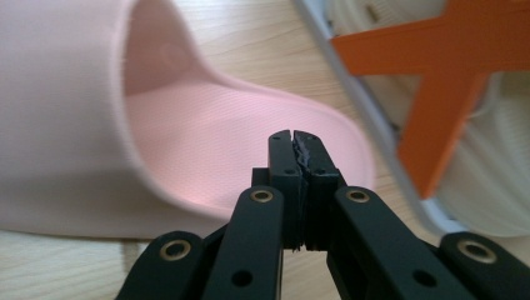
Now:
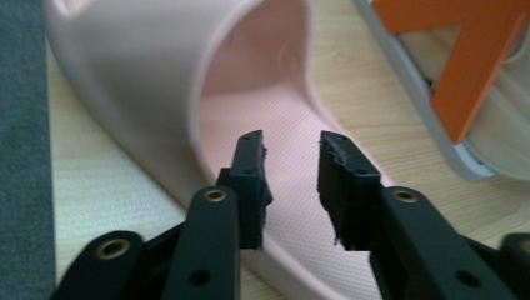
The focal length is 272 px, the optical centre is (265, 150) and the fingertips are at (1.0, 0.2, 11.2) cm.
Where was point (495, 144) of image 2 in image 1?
[465, 202]
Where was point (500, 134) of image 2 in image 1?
[469, 192]
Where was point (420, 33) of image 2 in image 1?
[381, 76]
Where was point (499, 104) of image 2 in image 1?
[466, 162]
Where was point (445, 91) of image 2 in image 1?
[411, 140]
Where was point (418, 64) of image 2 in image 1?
[382, 107]
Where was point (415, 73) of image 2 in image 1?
[379, 116]
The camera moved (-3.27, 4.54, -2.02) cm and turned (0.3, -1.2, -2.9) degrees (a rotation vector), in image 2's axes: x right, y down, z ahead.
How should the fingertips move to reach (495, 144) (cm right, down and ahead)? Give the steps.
Same point in image 1: (465, 202)
Lens distortion: small
Corrected for the turn = (465, 202) rotated by (-0.3, 1.2, 2.9) degrees = (471, 215)
Parallax in y = 215 − 144 = 71 px
Pixels from centre = 215 − 150 = 65 px
Depth = (focal length × move down − pixels from centre × move ahead) / parallax = (272 × 4.54 − 65 × (-2.02)) / 71 = (1234.88 − (-131.3)) / 71 = 1366.18 / 71 = 19.2 cm
Right of the camera ≈ 16.5 cm
Down from the camera ≈ -0.4 cm
Offset = (right, down, depth) − fingertips = (16.5, -0.4, 19.2) − (1.0, 0.2, 11.2) = (15.5, -0.6, 8.0) cm
Would closing now pinch that exact spot? no
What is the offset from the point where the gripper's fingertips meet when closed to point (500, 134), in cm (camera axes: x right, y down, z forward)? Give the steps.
Same point in image 1: (469, 192)
Lens distortion: small
Corrected for the turn = (469, 192) rotated by (-0.3, 1.2, 2.9) degrees = (476, 205)
Parallax in y = 205 − 134 = 71 px
Pixels from centre = 205 − 150 = 55 px
Depth = (focal length × move down − pixels from centre × move ahead) / parallax = (272 × 4.54 − 55 × (-2.02)) / 71 = (1234.88 − (-111.1)) / 71 = 1345.98 / 71 = 19.0 cm
Right of the camera ≈ 16.6 cm
Down from the camera ≈ -1.1 cm
Offset = (right, down, depth) − fingertips = (16.6, -1.1, 19.0) − (1.0, 0.2, 11.2) = (15.6, -1.3, 7.8) cm
Would closing now pinch that exact spot? no
